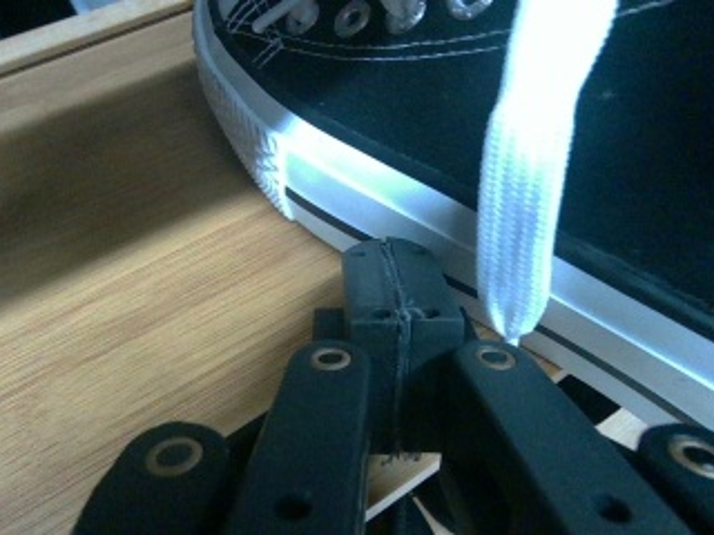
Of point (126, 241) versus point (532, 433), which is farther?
point (126, 241)

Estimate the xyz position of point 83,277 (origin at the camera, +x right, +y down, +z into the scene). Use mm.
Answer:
(-72, 3, 123)

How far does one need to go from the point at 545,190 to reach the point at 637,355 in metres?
0.03

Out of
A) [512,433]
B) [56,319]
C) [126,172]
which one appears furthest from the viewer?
[126,172]

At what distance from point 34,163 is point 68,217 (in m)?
0.03

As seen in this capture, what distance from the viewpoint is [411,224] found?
0.09 metres

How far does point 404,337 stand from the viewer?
0.247 ft

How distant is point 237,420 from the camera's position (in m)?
0.10

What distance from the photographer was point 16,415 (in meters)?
0.10

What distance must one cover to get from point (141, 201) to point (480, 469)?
11.8 centimetres

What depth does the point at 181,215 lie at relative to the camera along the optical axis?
13.5cm

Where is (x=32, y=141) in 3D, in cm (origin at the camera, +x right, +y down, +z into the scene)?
(-11.0, -4.3, 15.7)

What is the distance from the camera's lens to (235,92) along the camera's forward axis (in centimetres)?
11.7

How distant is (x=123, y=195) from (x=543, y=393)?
12.7cm

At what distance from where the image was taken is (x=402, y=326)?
0.07 m

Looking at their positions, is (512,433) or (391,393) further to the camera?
(391,393)

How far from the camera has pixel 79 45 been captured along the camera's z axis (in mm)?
186
